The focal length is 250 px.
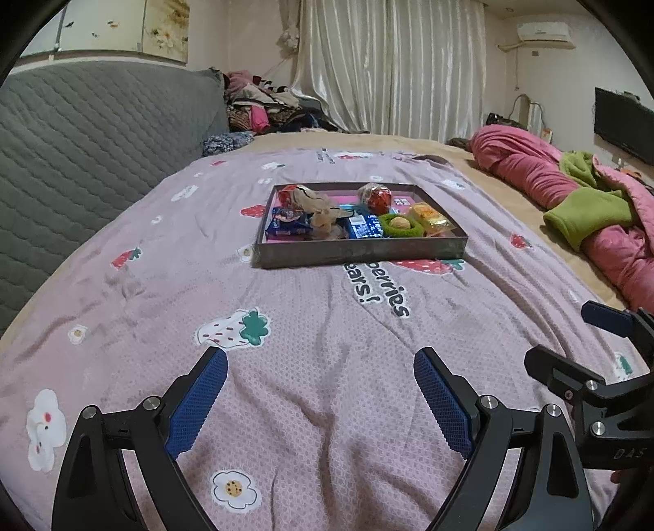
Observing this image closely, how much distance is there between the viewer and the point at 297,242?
1.040 feet

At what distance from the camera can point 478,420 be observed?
2.42 inches

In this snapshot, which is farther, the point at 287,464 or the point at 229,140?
the point at 229,140

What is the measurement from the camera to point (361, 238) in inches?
13.11

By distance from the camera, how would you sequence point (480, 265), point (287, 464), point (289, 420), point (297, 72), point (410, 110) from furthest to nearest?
point (410, 110)
point (297, 72)
point (480, 265)
point (289, 420)
point (287, 464)

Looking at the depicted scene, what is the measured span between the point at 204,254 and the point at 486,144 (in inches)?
41.89

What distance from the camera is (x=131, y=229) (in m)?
0.397

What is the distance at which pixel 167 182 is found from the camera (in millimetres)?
616

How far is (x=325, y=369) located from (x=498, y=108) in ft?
12.211

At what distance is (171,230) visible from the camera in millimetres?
392

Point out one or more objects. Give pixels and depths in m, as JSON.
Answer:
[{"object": "pink strawberry-print blanket", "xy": [327, 388], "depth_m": 0.183}, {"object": "bed", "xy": [123, 253], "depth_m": 0.326}]

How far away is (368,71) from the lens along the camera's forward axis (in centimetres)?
192.3

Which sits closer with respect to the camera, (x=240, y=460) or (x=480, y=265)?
(x=240, y=460)

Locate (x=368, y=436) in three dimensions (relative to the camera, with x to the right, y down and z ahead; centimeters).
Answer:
(3.2, 10.7, 14.7)

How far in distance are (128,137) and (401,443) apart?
3.250ft

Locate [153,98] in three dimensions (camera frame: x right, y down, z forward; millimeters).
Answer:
(-671, -721, 632)

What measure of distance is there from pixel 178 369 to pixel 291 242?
0.660 ft

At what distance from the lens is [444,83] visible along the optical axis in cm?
196.9
